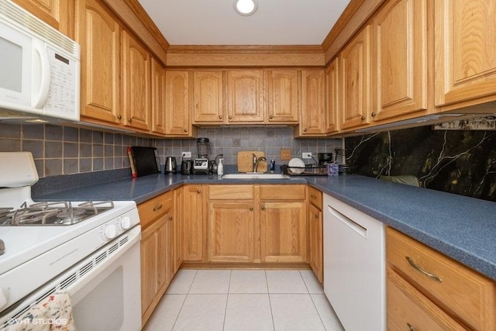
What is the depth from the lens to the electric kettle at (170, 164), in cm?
252.3
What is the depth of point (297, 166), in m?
2.562
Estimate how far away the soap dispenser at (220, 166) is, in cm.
242.8
